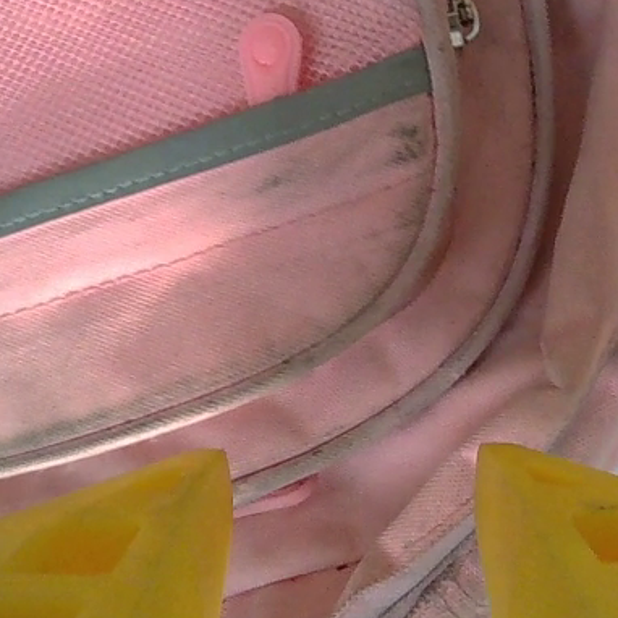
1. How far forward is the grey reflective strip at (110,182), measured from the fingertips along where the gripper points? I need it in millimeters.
Estimated 61 millimeters.
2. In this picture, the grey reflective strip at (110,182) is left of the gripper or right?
I'm going with left.
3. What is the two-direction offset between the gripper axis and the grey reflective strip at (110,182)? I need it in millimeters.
It's 51 millimeters left and 23 millimeters up in the gripper's frame.
